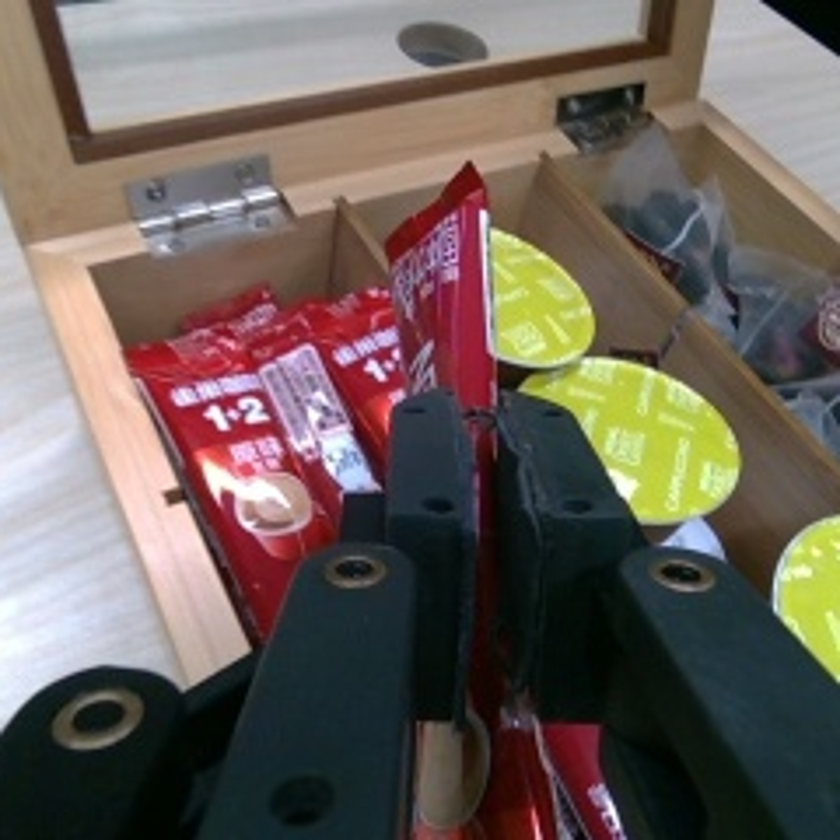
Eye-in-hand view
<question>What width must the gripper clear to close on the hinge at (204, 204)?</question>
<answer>1.8 centimeters.</answer>
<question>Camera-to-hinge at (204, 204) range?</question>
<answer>19.8 centimeters.</answer>
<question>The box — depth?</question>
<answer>21.3 centimeters.</answer>
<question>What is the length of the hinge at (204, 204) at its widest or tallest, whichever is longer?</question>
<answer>3.8 centimeters.</answer>
